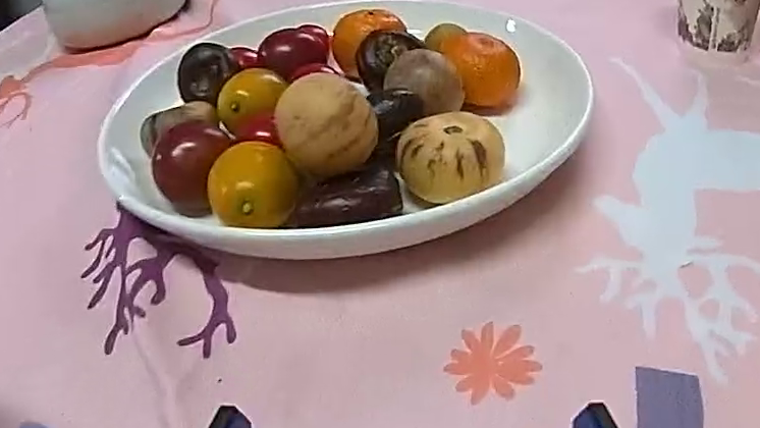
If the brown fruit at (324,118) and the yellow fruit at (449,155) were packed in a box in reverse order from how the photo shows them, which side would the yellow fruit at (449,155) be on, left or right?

left

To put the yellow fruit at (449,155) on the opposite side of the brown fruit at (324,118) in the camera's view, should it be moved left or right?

left

